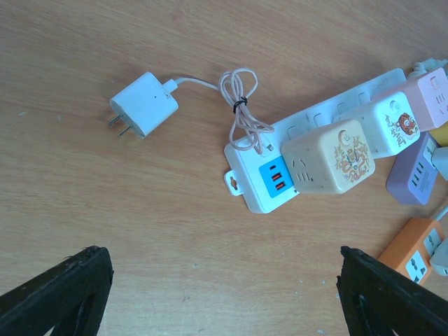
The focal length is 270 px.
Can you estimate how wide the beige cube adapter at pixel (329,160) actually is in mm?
74 mm.
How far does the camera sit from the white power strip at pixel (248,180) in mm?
266 mm.
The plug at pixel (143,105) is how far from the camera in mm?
234 mm.
